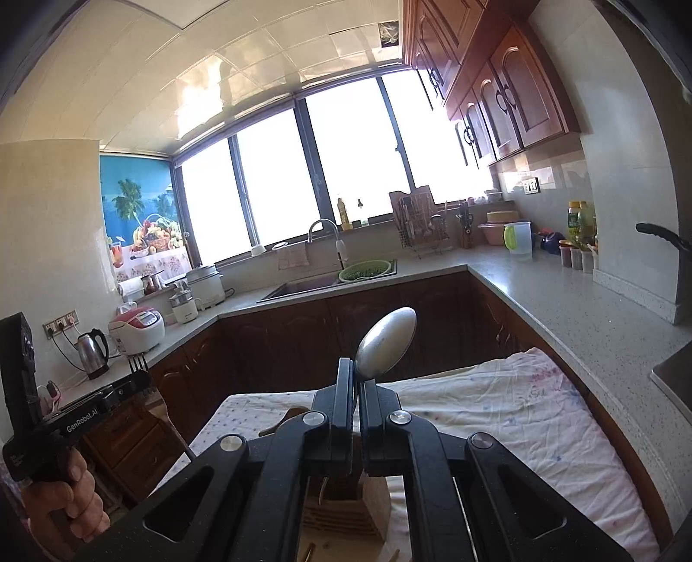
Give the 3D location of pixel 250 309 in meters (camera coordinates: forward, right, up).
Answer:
(1.428, -0.570, -0.069)

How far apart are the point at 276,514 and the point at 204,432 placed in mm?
619

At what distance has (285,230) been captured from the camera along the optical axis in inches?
80.44

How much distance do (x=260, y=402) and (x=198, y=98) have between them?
2.002 metres

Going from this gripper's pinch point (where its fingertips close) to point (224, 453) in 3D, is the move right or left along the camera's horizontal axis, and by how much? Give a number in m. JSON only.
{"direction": "left", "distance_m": 0.037}

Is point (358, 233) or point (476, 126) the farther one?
point (358, 233)

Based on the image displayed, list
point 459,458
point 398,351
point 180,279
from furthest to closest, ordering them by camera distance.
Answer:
point 180,279 > point 398,351 > point 459,458

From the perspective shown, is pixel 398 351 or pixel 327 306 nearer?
pixel 398 351

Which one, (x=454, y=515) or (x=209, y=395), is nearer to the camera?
(x=454, y=515)

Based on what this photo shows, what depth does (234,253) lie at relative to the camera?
7.062 feet

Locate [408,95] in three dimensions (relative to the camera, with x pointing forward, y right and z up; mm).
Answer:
(1570, 437, 1532)

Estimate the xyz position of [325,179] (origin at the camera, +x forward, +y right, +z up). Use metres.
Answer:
(1.863, -0.198, 0.882)

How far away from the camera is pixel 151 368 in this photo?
93.0cm

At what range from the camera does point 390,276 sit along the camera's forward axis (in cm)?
129.3

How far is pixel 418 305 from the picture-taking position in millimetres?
1261

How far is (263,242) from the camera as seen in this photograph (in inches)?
82.71

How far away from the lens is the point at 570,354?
1.180 ft

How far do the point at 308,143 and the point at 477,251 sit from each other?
1462mm

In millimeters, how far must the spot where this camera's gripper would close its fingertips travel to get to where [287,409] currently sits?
486

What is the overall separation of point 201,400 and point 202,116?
2.116m

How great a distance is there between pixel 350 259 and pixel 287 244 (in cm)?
53.9

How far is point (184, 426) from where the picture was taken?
3.359ft

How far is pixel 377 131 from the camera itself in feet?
5.593

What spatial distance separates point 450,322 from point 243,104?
223.3 centimetres

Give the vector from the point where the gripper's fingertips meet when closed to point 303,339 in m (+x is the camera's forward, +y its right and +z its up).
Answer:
(1.295, -0.262, -0.195)

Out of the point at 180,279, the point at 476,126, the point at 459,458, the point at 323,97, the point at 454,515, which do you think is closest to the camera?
the point at 454,515

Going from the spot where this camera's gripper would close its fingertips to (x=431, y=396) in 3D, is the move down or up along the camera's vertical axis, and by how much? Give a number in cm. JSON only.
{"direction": "down", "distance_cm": 15.2}
